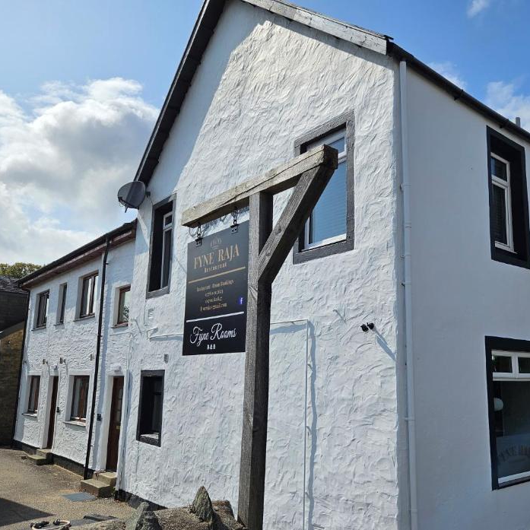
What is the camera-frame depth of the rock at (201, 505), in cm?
457.0
